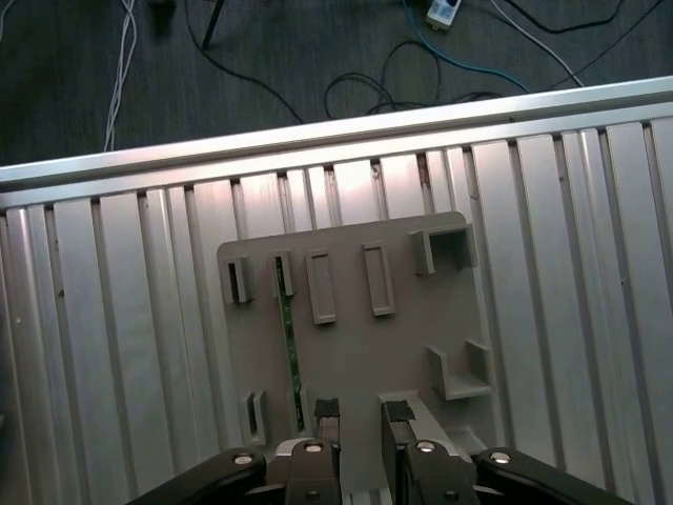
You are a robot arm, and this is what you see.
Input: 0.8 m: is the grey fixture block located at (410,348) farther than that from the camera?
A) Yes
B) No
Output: B) No
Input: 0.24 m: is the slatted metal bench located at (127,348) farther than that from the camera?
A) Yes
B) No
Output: A) Yes
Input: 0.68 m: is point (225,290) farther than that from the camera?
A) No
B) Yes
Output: A) No
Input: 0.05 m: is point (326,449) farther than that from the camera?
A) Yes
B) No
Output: A) Yes
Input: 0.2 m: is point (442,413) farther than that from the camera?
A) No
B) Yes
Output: B) Yes
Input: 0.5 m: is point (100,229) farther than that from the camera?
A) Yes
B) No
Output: B) No
